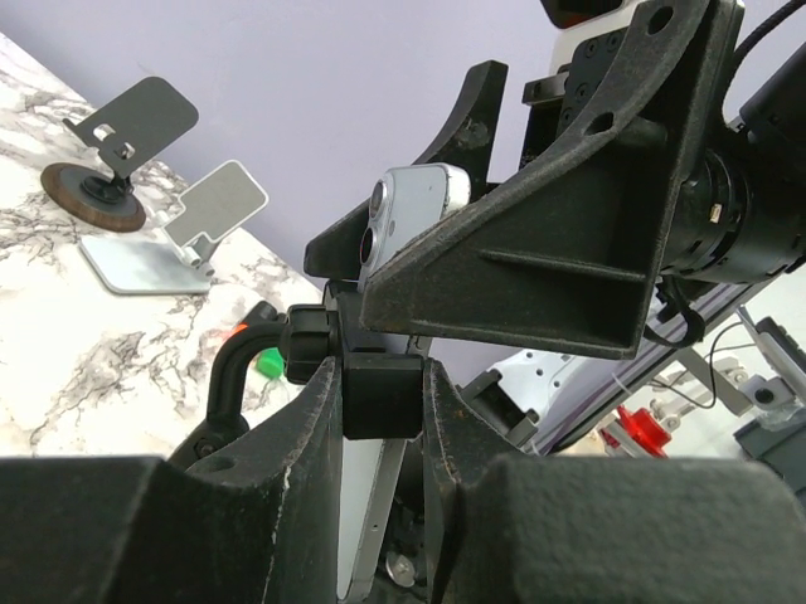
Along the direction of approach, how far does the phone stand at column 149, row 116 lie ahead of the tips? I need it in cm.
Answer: 35.2cm
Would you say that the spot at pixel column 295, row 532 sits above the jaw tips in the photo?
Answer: no
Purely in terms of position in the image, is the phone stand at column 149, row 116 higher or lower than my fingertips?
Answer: higher
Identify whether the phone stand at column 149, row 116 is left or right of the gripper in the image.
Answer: left
